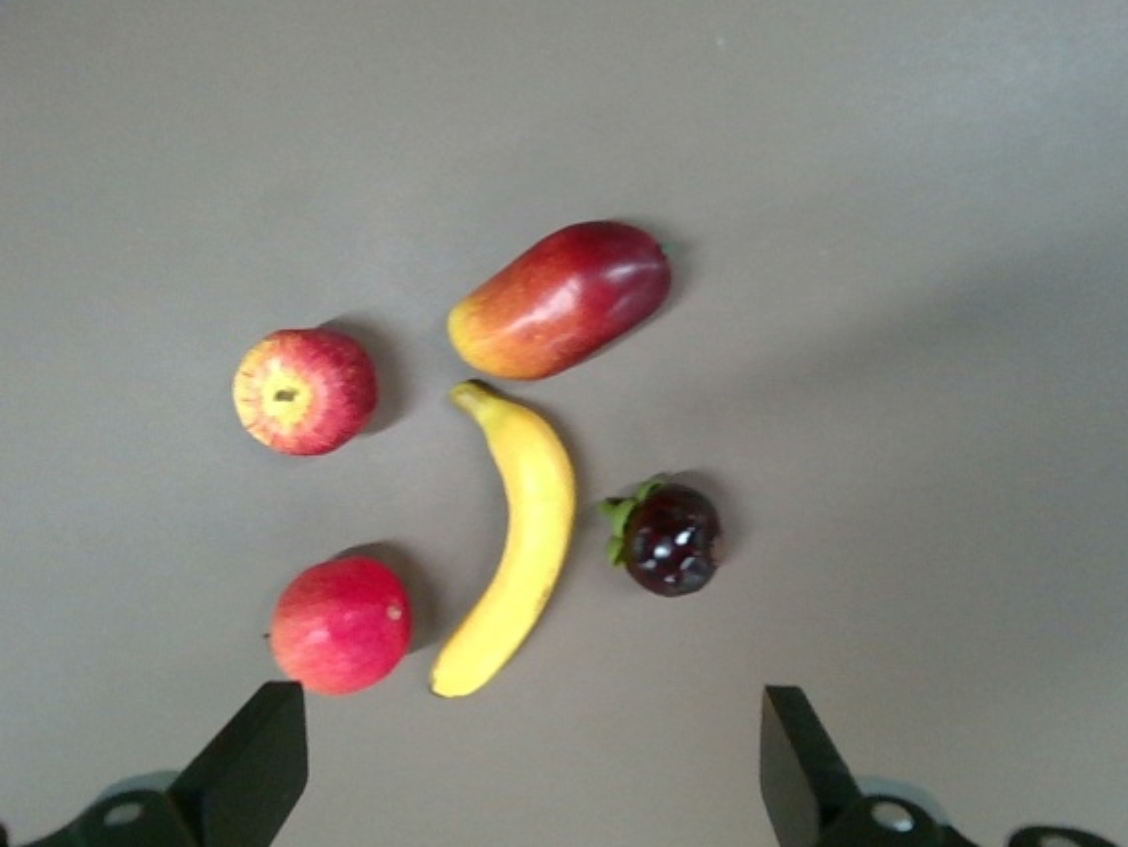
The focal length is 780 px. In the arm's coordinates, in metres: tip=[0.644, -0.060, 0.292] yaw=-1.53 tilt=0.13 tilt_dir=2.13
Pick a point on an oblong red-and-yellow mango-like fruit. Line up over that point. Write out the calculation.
Oblong red-and-yellow mango-like fruit: at (560, 298)
Spot straight below the gripper: (621, 459)
Offset right in the image ~ -0.025 m
Offset up in the image ~ 0.094 m
Image right, in the arm's axes = (cos(yaw), sin(yaw)) = (cos(-1.53), sin(-1.53)) = (0.041, -0.999)
Image up, in the arm's axes = (-sin(yaw), cos(yaw)) = (0.999, 0.041)
Move = offset right * image right + offset up * image up = -0.025 * (0.041, -0.999) + 0.094 * (0.999, 0.041) = (0.093, 0.029) m
Target = tip + move = (0.644, -0.060) + (0.093, 0.029) = (0.737, -0.031) m
Length of the move = sqrt(0.093**2 + 0.029**2) = 0.097 m
Already lined up (within 0.02 m)? 0.097 >= 0.02, so no
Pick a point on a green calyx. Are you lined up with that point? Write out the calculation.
Green calyx: at (621, 516)
Spot straight below the gripper: (621, 459)
Offset right in the image ~ 0.002 m
Offset up in the image ~ -0.026 m
Image right, in the arm's axes = (cos(yaw), sin(yaw)) = (cos(-1.53), sin(-1.53)) = (0.041, -0.999)
Image up, in the arm's axes = (-sin(yaw), cos(yaw)) = (0.999, 0.041)
Move = offset right * image right + offset up * image up = 0.002 * (0.041, -0.999) + (-0.026) * (0.999, 0.041) = (-0.026, -0.003) m
Target = tip + move = (0.644, -0.060) + (-0.026, -0.003) = (0.618, -0.063) m
Length of the move = sqrt((-0.026)**2 + (-0.003)**2) = 0.026 m
Lined up (within 0.02 m)? 0.026 >= 0.02, so no
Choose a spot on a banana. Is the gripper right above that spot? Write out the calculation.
Banana: at (512, 546)
Spot straight below the gripper: (621, 459)
Offset right in the image ~ -0.061 m
Offset up in the image ~ -0.044 m
Image right, in the arm's axes = (cos(yaw), sin(yaw)) = (cos(-1.53), sin(-1.53)) = (0.041, -0.999)
Image up, in the arm's axes = (-sin(yaw), cos(yaw)) = (0.999, 0.041)
Move = offset right * image right + offset up * image up = -0.061 * (0.041, -0.999) + (-0.044) * (0.999, 0.041) = (-0.046, 0.059) m
Target = tip + move = (0.644, -0.060) + (-0.046, 0.059) = (0.598, -0.001) m
Length of the move = sqrt((-0.046)**2 + 0.059**2) = 0.075 m
Lined up (within 0.02 m)? 0.075 >= 0.02, so no
